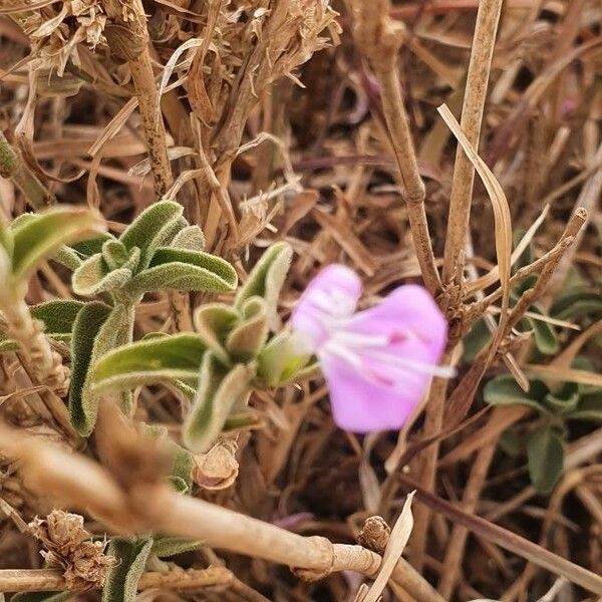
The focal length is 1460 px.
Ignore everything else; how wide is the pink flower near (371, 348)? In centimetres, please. 2.0
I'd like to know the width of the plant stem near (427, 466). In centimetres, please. 0.4
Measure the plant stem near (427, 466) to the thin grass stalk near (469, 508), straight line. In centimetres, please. 2.6
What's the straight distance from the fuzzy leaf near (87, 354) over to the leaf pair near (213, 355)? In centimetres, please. 3.2
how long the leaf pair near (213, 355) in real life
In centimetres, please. 3.0
